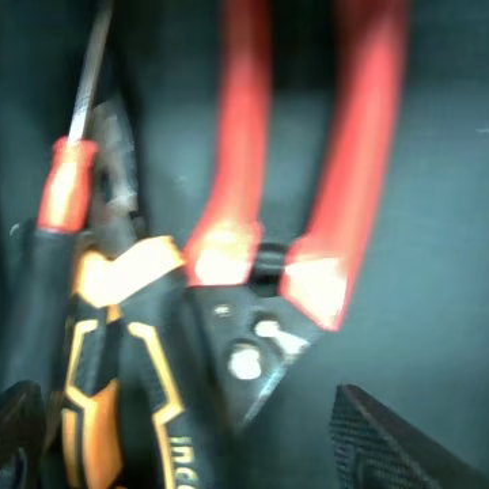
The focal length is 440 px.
sideways move to the red pliers at (261, 328)	2.2cm right
TCP to the red pliers at (261, 328) along tool axis	4.1cm
